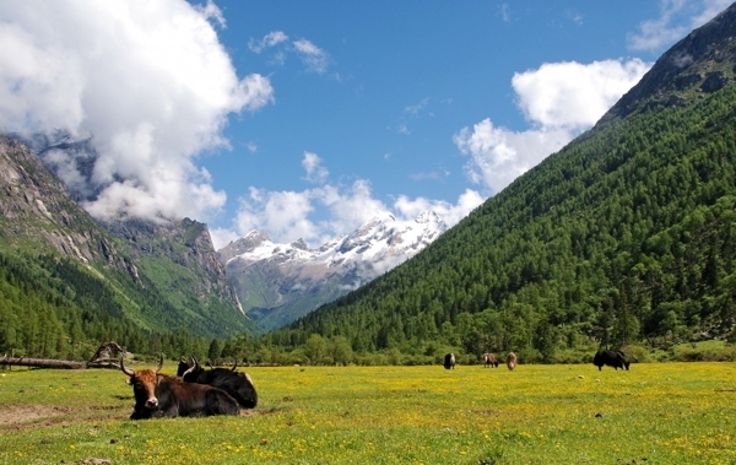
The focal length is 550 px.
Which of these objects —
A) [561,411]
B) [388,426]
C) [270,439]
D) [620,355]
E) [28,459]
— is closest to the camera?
[28,459]

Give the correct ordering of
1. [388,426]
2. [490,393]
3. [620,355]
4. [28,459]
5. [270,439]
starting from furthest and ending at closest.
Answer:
[620,355] → [490,393] → [388,426] → [270,439] → [28,459]

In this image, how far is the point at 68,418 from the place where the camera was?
26016 mm

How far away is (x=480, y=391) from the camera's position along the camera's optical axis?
130 ft

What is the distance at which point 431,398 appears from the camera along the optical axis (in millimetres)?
35656

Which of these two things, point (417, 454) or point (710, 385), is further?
point (710, 385)

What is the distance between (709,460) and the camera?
14227 millimetres

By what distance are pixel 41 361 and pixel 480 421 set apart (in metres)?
69.3

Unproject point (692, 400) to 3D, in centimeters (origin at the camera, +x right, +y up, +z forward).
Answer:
(1780, -922, 3014)

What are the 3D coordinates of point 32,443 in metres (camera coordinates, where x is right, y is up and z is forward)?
(-10.79, -6.79, 17.67)

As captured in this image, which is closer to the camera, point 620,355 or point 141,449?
point 141,449

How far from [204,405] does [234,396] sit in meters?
3.31

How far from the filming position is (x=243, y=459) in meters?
14.8

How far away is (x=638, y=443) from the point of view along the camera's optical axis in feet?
57.6

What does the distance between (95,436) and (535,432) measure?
15.4 m

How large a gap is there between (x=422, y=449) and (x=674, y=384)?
34.5 meters

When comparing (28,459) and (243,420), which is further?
(243,420)

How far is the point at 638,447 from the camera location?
17.0m

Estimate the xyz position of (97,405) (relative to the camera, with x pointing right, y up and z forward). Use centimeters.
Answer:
(-1546, -989, 3139)

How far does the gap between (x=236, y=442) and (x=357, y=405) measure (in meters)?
13.8

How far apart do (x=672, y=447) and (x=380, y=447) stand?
8845 mm

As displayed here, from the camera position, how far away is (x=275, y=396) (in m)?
38.0

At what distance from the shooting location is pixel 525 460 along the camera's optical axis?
1460 centimetres
